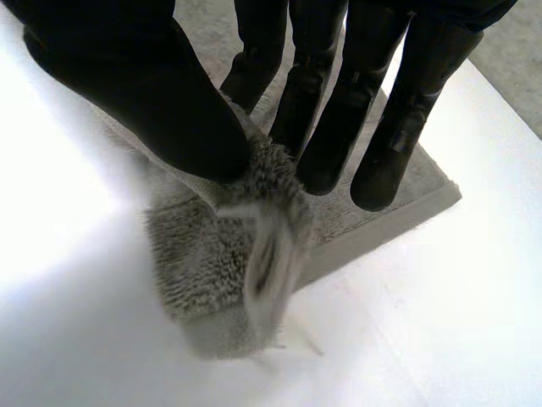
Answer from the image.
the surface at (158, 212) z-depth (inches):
7.2
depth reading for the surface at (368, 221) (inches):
10.0
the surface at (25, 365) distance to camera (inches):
5.4
